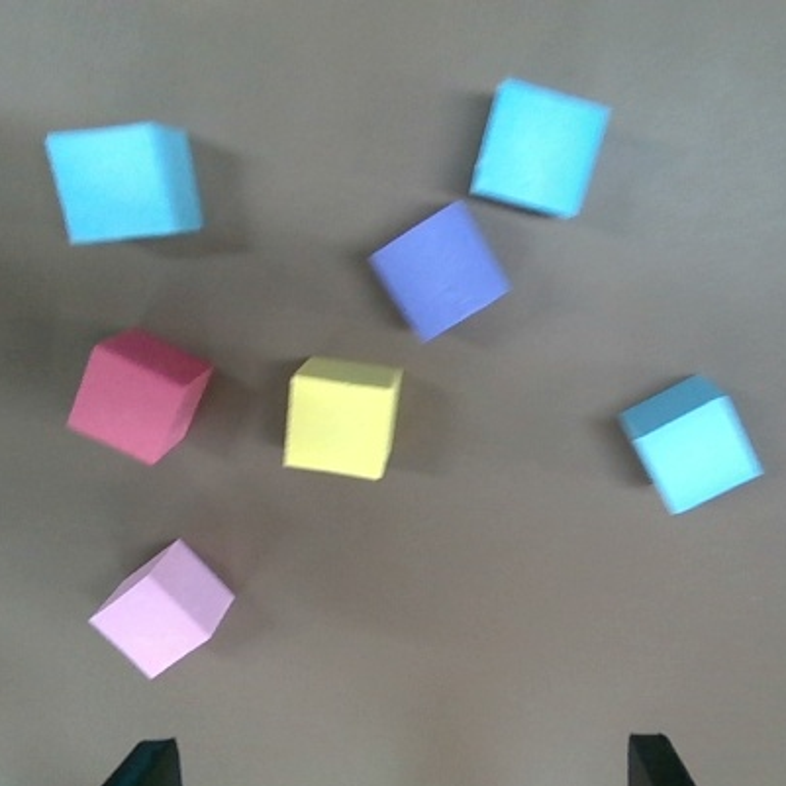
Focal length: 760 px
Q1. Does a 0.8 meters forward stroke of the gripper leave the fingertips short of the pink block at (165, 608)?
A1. no

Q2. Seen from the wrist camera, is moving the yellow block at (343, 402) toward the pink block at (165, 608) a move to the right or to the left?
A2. left

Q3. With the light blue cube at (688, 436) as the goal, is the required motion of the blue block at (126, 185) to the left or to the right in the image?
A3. right

